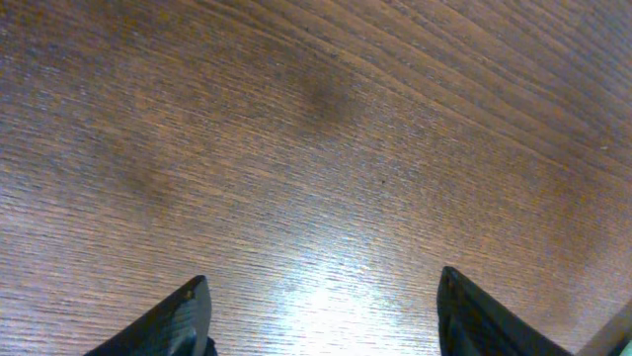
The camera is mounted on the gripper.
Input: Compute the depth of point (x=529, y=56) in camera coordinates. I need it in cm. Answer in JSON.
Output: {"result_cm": 13.3}
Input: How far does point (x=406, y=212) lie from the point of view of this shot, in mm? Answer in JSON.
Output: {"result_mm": 139}
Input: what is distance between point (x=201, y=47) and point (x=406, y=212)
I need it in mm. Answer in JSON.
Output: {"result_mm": 101}
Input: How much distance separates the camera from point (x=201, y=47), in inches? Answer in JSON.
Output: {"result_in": 4.0}
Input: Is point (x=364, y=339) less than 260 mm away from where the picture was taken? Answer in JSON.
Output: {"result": true}
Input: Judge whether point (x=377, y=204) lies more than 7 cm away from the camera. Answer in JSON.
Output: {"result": true}
